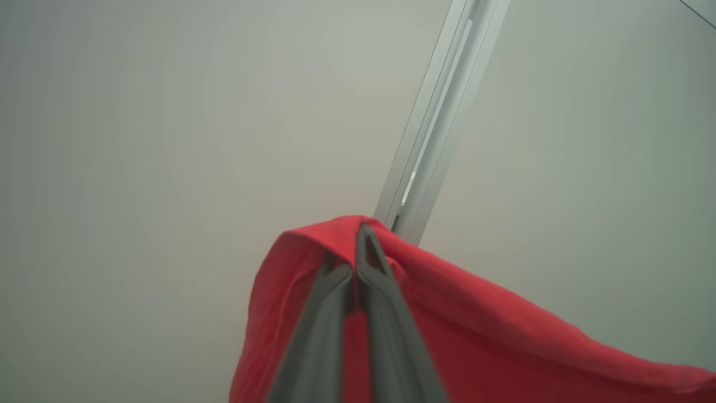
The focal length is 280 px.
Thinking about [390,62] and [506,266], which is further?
[506,266]

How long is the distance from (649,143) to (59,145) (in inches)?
29.79

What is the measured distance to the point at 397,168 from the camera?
332 mm

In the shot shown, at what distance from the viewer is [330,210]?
318 millimetres

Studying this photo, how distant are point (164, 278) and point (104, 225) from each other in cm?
7.8

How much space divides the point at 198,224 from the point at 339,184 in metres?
0.154

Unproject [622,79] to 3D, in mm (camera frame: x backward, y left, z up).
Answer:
(-387, -388, 169)

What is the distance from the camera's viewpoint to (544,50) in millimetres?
359

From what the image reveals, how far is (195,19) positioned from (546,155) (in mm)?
451

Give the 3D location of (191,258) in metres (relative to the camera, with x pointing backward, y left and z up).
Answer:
(-0.289, 0.174, -0.067)

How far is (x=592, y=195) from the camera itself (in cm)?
39.8

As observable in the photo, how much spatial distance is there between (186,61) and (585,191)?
53.3 cm

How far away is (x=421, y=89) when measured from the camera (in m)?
0.330

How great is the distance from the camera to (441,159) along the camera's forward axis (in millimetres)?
349

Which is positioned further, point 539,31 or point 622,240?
point 622,240

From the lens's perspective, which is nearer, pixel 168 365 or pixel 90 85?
pixel 90 85

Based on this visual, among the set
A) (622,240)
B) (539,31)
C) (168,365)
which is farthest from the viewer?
(622,240)

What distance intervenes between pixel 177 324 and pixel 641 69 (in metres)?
0.706

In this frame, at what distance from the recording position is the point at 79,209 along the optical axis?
0.262 metres

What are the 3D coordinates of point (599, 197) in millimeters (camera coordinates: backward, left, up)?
(-401, -360, -4)

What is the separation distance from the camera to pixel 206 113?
281 millimetres

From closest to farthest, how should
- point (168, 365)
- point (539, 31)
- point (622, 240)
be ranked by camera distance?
point (168, 365), point (539, 31), point (622, 240)

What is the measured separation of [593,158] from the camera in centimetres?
39.2
